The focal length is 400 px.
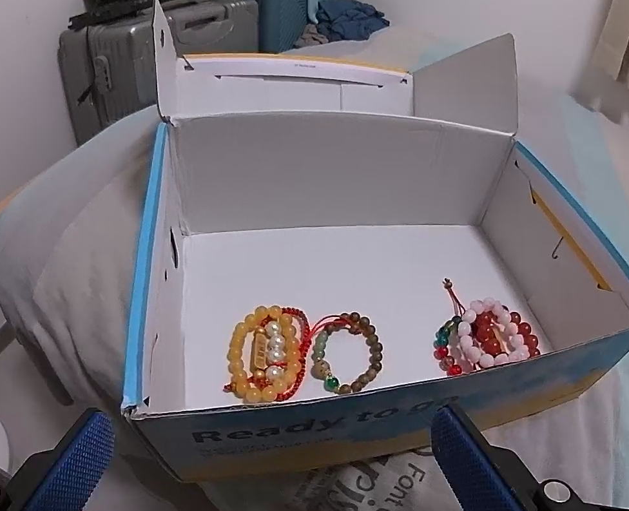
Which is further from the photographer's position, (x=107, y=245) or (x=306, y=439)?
(x=107, y=245)

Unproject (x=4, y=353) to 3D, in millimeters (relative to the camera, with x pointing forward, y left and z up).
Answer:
(785, 811, -236)

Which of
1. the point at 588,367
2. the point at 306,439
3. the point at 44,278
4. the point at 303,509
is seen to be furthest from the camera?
the point at 44,278

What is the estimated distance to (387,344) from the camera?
0.30m

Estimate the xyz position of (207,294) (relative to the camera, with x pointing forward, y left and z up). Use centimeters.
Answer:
(31.3, 8.6, -3.1)

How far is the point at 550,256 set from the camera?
0.33 metres

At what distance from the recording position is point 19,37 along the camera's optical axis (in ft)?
1.86

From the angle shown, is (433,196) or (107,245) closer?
(107,245)

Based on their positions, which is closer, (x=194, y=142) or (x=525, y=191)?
(x=194, y=142)

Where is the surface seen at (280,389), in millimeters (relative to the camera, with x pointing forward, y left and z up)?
(254, 22, -90)

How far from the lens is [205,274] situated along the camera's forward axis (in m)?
0.33

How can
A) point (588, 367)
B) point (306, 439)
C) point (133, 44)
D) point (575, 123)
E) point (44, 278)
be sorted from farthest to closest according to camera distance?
1. point (575, 123)
2. point (133, 44)
3. point (44, 278)
4. point (588, 367)
5. point (306, 439)

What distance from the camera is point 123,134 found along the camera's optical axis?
49.9 cm

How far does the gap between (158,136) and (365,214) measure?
214mm

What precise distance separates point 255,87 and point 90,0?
23.29 inches

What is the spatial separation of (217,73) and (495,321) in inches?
17.61

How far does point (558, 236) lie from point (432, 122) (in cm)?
15.5

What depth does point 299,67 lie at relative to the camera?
514 mm

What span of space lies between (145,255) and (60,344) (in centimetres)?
24.0

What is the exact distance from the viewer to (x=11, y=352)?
79.1cm

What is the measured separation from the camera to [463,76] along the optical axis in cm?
44.3

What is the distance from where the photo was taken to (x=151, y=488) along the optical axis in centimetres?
62.9

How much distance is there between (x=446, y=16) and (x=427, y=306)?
123.1 centimetres
